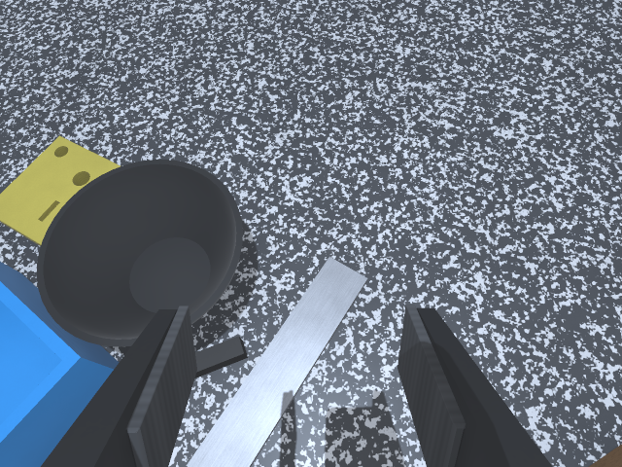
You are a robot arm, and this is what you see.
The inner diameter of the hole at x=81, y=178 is 1.3 cm.
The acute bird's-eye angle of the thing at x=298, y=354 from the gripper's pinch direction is 56°.
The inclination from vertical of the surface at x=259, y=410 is 90°.
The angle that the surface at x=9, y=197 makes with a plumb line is 90°.
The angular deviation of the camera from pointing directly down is 27°.
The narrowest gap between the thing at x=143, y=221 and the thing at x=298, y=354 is 4.4 cm.
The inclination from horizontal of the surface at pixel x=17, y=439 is 90°.
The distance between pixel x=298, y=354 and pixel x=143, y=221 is 14.1 cm.
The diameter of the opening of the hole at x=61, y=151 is 1.1 cm.
